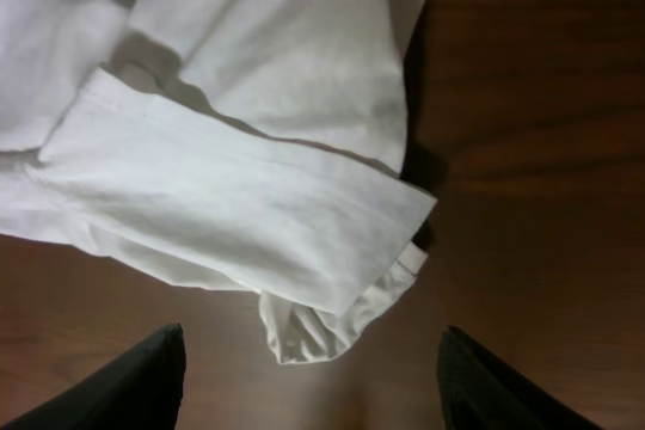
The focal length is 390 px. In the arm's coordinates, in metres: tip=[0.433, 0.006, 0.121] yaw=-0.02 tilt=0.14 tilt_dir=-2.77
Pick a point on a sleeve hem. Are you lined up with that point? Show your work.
Sleeve hem: pixel (301, 154)
Going straight down, the gripper lands at: (342, 174)
Offset right in the image: about -0.022 m
Offset up in the image: about 0.010 m
Image right, in the arm's axes = (cos(yaw), sin(yaw)) = (cos(-0.02), sin(-0.02)) = (1.000, -0.020)
Image up, in the arm's axes = (-sin(yaw), cos(yaw)) = (0.020, 1.000)
Move = offset right * image right + offset up * image up = -0.022 * (1.000, -0.020) + 0.010 * (0.020, 1.000) = (-0.022, 0.010) m
Goal = tip + move = (0.433, 0.006) + (-0.022, 0.010) = (0.411, 0.016) m
Distance to move = sqrt((-0.022)^2 + 0.010^2) = 0.024 m
Lined up (within 0.02 m)? 0.024 >= 0.02, so no
